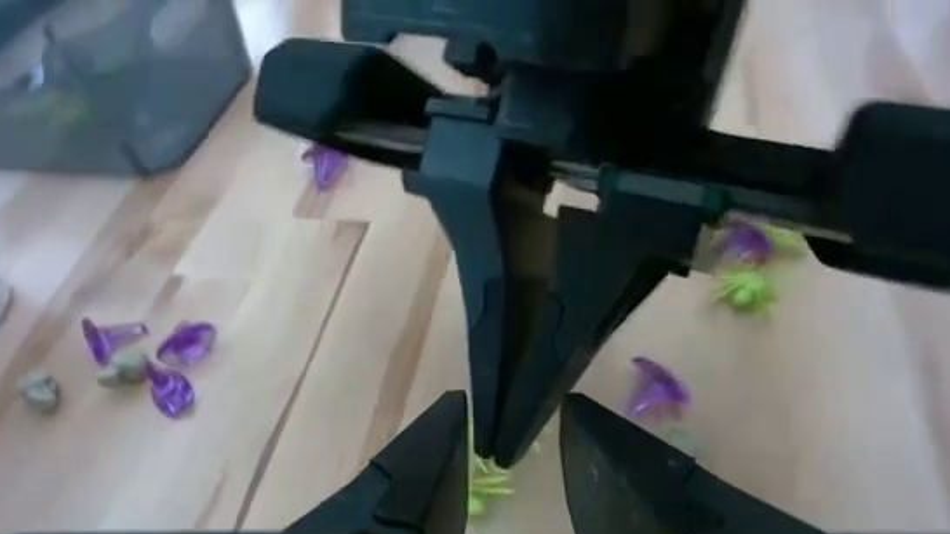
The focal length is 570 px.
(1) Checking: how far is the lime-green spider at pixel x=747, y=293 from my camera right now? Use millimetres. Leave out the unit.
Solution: 221
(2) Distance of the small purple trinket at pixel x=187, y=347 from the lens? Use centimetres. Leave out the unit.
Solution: 23.4
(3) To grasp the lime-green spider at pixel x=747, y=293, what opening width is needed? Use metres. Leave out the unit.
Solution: 0.022
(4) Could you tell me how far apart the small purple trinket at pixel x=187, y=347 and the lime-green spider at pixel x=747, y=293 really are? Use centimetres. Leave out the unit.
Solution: 22.8
